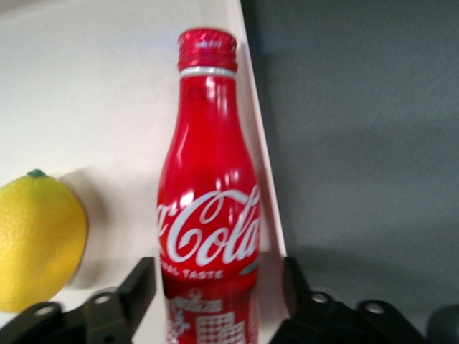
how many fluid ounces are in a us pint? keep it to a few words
16 fluid ounces
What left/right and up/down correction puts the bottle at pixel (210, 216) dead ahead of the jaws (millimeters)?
0 left / 37 up
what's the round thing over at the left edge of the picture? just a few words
a yellow lemon
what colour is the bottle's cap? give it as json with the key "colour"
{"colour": "red"}
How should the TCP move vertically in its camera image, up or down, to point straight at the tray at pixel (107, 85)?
up
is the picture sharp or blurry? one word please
blurry
